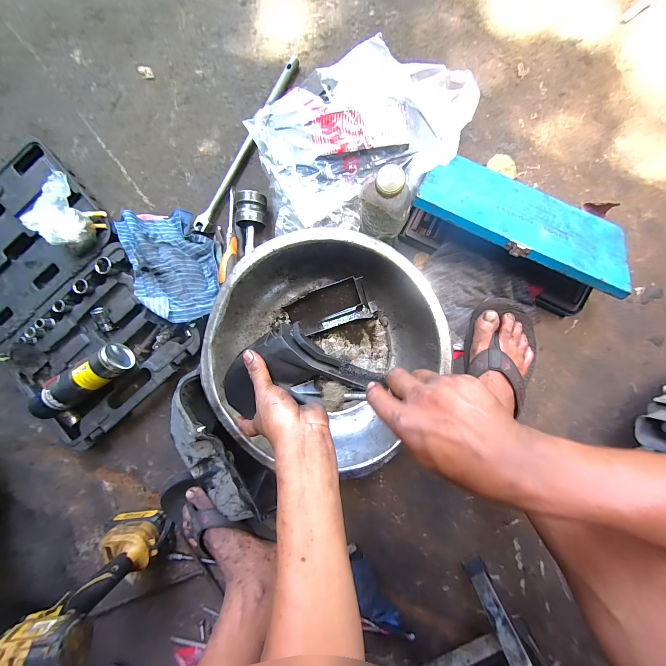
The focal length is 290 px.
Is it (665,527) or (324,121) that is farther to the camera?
(324,121)

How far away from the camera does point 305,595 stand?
22.2cm

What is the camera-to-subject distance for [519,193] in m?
0.452

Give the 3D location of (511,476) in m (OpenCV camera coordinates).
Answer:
(0.124, 0.099, 0.198)

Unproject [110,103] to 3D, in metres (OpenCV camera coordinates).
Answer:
(-0.426, -0.439, 0.545)

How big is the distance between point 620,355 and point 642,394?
7.2 cm

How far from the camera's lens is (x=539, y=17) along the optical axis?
0.493 m

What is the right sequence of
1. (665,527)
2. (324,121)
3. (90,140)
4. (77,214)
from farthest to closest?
(90,140)
(77,214)
(324,121)
(665,527)

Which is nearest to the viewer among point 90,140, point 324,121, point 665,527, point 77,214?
point 665,527

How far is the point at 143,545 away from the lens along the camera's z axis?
50.1 centimetres

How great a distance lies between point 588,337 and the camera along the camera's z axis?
1.609ft

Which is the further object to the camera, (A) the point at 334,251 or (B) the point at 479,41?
(B) the point at 479,41

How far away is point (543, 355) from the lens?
1.625 ft

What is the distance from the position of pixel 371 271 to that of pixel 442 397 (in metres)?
0.288

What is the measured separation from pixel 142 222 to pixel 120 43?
37.9 centimetres

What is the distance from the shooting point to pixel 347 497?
516 mm

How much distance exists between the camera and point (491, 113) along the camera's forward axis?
1.620ft

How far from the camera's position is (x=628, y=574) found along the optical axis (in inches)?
8.04

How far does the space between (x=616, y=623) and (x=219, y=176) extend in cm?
71.9

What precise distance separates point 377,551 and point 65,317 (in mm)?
710

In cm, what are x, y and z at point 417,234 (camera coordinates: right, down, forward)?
(14.2, -16.6, 48.0)

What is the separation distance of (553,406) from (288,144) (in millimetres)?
620

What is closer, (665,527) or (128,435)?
(665,527)
